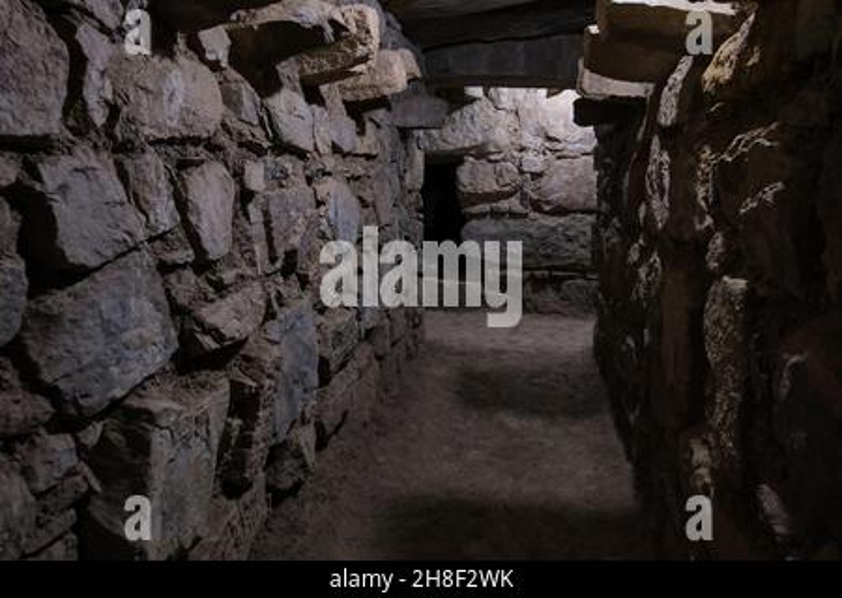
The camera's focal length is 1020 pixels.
Tell me the distance from the viewpoint to the large stone block at (158, 466).
=> about 2.30 m
What does the large stone block at (158, 466) measure lengthwise?
=> about 0.45 m
